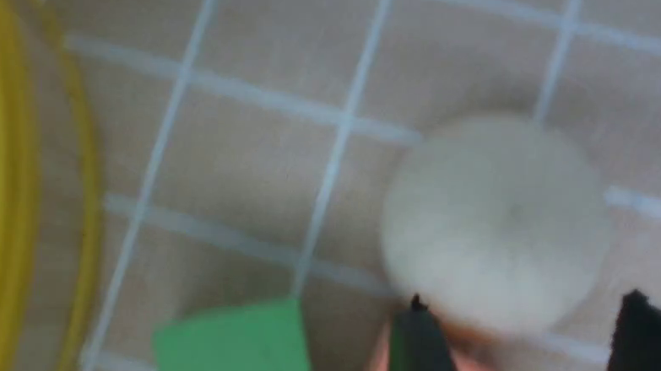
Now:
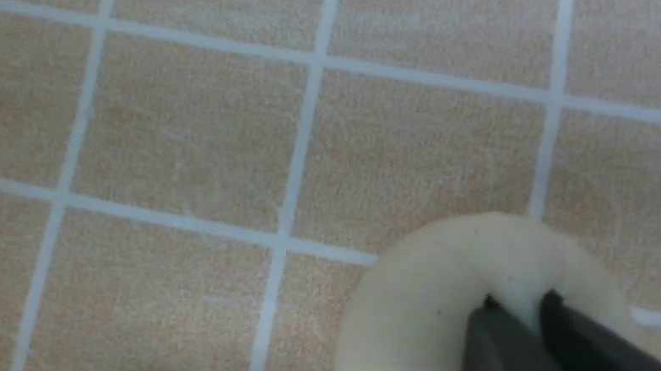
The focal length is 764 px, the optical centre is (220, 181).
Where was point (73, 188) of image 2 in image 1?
[194, 64]
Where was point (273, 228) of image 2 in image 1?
[342, 108]
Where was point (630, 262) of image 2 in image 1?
[607, 151]
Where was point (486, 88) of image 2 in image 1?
[518, 12]
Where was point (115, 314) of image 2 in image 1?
[220, 159]
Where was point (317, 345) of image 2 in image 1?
[367, 193]
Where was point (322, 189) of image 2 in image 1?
[383, 80]
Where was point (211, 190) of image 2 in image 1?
[298, 75]
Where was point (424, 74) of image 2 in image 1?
out of view
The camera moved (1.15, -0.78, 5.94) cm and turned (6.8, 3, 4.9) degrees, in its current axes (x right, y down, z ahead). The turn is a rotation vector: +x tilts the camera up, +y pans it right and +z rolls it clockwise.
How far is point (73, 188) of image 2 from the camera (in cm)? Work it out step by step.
Same point in image 1: (194, 64)
Lens distortion: small
Corrected for the turn = (194, 64) rotated by (-6.8, -3, -4.9) degrees = (148, 160)
Parallax in x = 148 - 73 = 75 px
Pixels from centre = 148 - 220 = -72 px
Depth = (focal length × move right - pixels from centre × move ahead) / parallax = (764 × 1.15 - (-72) × 5.94) / 75 = (878.6 - (-427.68)) / 75 = 1306.28 / 75 = 17.4 cm
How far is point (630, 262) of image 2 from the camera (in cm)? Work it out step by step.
Same point in image 1: (607, 151)
Lens distortion: small
Corrected for the turn = (607, 151) rotated by (-6.8, -3, -4.9) degrees = (558, 211)
Parallax in x = 558 - 630 = -72 px
Pixels from centre = 558 - 220 = 338 px
Depth = (focal length × move right - pixels from centre × move ahead) / parallax = (764 × 1.15 - 338 × 5.94) / (-72) = (878.6 - 2007.72) / (-72) = -1129.12 / (-72) = 15.7 cm
